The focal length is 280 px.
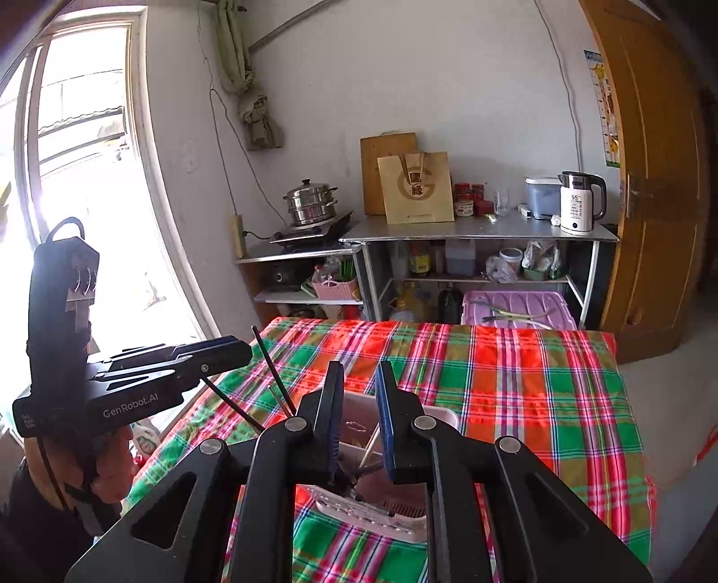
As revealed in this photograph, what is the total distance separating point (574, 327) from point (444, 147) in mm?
1057

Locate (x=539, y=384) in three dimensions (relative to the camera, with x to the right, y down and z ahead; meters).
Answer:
(0.290, 0.132, 0.354)

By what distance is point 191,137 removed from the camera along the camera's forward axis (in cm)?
102.2

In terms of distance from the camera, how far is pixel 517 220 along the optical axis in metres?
1.034

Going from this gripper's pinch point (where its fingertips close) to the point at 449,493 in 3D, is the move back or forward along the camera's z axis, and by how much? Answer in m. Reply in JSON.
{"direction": "back", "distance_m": 0.079}

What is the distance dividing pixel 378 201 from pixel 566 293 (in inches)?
44.50

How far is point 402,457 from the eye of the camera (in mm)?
69

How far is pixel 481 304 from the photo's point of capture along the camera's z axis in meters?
1.234

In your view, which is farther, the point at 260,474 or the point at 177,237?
the point at 177,237

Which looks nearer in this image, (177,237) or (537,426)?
(537,426)

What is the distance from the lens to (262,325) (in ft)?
5.364

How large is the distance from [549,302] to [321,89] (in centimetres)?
166.7

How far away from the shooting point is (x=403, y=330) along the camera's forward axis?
1.811 feet

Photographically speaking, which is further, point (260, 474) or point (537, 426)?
point (537, 426)

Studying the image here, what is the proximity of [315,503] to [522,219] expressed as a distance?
1277mm

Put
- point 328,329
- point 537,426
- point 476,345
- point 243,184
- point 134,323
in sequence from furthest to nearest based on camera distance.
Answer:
point 134,323 > point 243,184 > point 328,329 > point 476,345 > point 537,426

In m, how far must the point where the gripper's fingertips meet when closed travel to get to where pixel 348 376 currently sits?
0.354

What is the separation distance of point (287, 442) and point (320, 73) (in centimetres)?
174.7

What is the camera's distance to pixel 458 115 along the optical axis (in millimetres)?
1087

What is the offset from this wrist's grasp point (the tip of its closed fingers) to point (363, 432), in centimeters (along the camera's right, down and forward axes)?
(0.6, 10.0, 13.5)

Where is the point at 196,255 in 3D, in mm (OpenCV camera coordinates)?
(-789, -225, 1184)

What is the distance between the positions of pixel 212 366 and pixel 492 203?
1.370 m

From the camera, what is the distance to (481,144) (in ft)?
3.679

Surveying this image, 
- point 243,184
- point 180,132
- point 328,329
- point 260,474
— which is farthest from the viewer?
point 243,184

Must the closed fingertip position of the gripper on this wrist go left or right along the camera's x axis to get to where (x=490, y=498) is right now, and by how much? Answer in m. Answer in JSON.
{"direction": "right", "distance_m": 0.036}

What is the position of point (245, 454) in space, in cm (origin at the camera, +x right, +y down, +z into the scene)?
(-3.3, 4.5, 6.8)

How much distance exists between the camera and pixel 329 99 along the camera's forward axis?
125.2 centimetres
